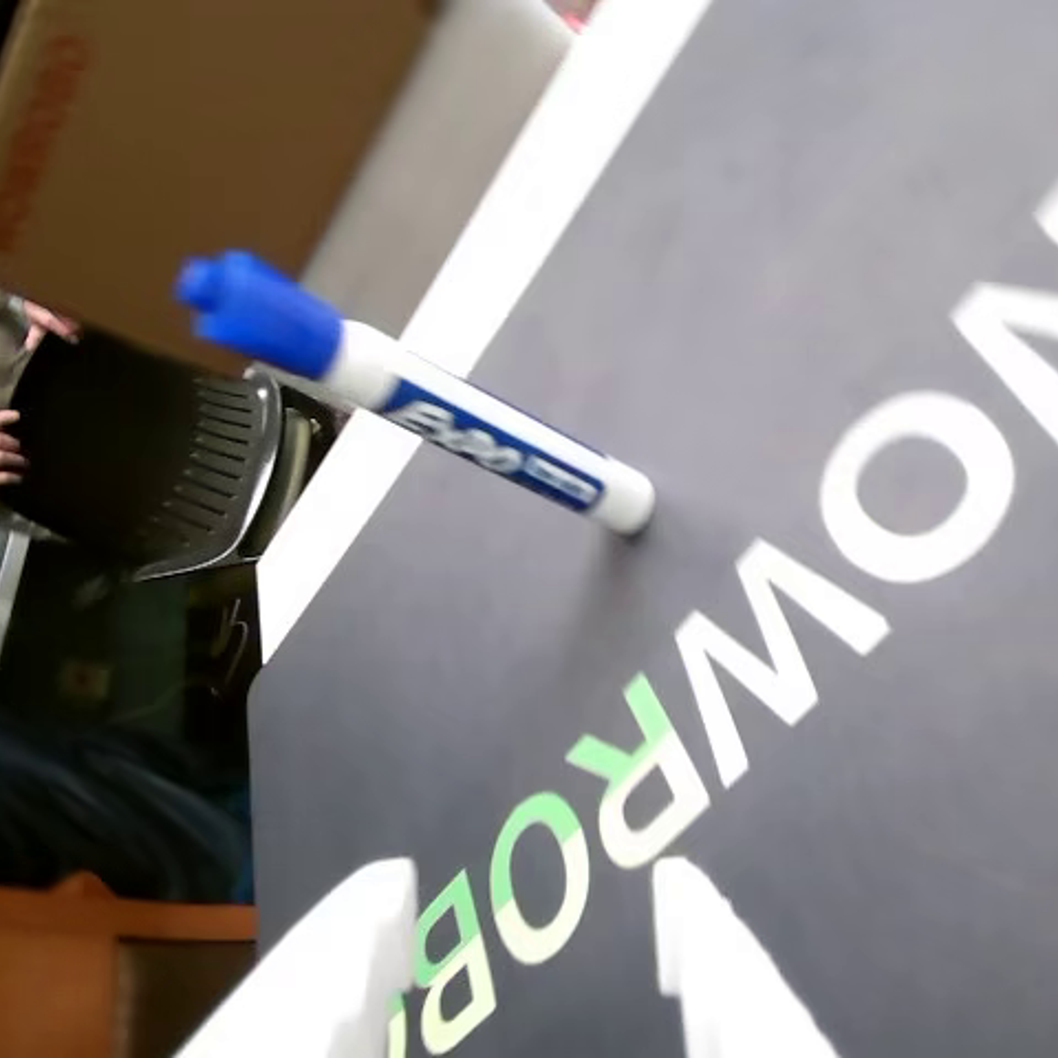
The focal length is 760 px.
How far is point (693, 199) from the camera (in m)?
0.24
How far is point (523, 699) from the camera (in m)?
0.23
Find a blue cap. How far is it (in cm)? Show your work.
Position in the image: (252, 309)
Opposite edges: (243, 351), (275, 269)
Apparent span = √((275 - 243)² + (351 - 269)²) = 88 px
Actual span ≈ 1.7 cm
Depth = focal length × actual span / apparent span = 760 × 1.7 / 88 = 14.7 cm
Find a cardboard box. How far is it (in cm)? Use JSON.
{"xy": [155, 133], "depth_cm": 55.9}
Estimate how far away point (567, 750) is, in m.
0.21
